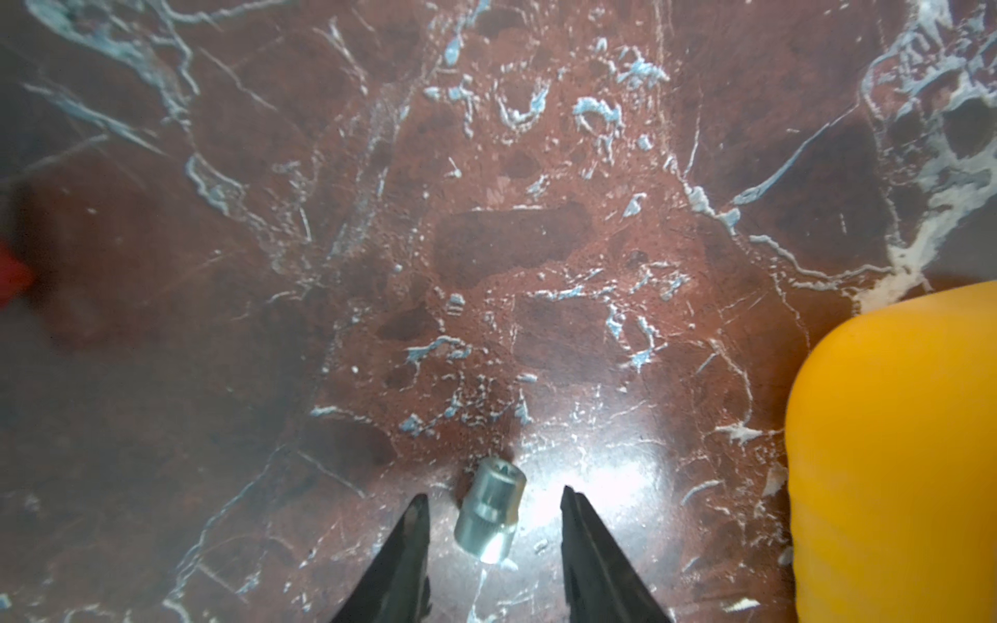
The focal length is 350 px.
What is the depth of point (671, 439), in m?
0.128
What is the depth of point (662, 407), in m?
0.127
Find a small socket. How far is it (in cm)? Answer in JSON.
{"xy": [490, 510], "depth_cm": 10.5}
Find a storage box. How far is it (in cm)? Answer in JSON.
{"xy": [891, 432], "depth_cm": 9.2}
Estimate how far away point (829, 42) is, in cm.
12.5
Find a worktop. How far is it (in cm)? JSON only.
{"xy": [486, 243], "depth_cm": 11.3}
